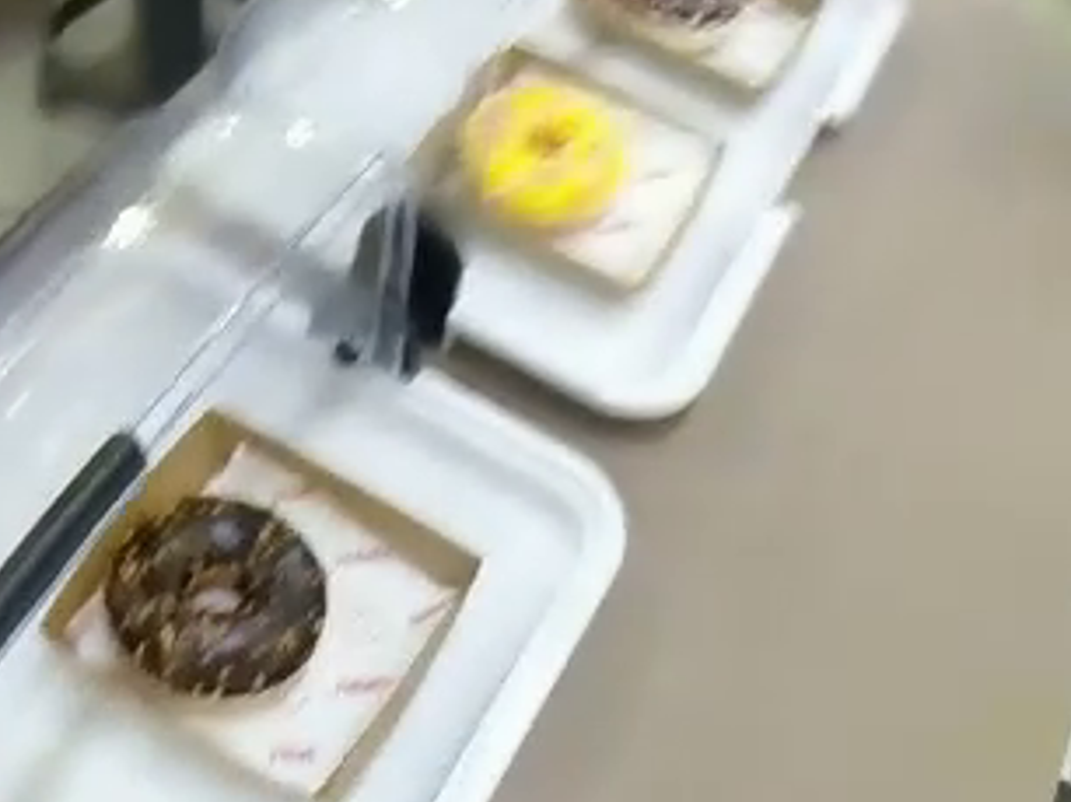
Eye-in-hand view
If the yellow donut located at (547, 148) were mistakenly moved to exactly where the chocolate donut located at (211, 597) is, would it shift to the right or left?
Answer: left
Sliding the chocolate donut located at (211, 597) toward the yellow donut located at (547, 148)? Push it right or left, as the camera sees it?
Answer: right
